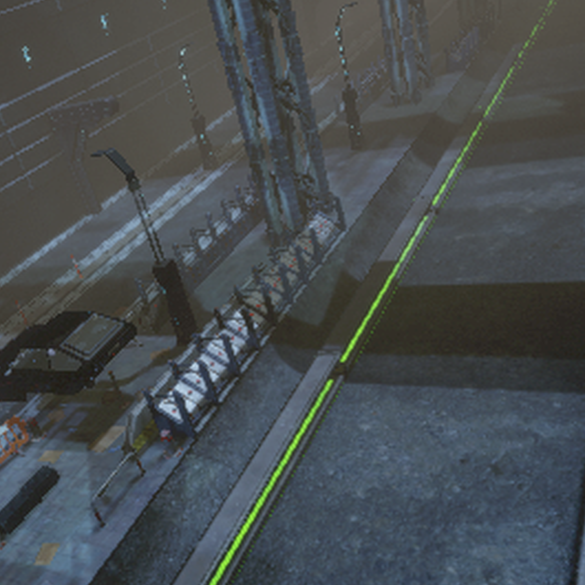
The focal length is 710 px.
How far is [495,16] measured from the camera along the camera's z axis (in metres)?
47.9

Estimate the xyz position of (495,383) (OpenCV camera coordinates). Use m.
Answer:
(4.71, 2.24, 17.06)

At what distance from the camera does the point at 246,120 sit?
889 inches

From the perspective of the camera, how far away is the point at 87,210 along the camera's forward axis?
110 feet

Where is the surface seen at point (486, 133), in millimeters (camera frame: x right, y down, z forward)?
(8351, -6726, 33180)

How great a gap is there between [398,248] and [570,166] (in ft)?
28.2

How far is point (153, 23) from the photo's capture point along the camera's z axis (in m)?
39.5

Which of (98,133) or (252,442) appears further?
(98,133)

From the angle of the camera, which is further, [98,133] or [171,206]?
[98,133]

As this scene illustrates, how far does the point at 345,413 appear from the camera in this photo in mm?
17242

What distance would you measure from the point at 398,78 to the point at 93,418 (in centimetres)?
2448

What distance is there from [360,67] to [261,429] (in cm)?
3493

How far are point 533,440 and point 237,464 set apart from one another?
21.1 feet

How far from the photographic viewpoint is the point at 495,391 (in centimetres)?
1676

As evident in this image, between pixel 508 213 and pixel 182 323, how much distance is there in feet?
40.5

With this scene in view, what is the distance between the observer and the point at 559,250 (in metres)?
22.1

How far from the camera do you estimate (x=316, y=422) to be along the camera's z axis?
55.3 ft

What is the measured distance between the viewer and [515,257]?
2239cm

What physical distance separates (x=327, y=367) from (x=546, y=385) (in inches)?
199

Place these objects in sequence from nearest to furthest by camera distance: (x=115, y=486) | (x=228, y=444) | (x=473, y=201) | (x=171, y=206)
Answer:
(x=115, y=486) < (x=228, y=444) < (x=473, y=201) < (x=171, y=206)

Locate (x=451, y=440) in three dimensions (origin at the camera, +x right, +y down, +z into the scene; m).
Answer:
(3.42, 3.31, 15.57)

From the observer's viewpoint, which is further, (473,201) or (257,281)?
(473,201)

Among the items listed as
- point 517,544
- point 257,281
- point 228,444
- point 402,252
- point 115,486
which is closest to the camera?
point 517,544
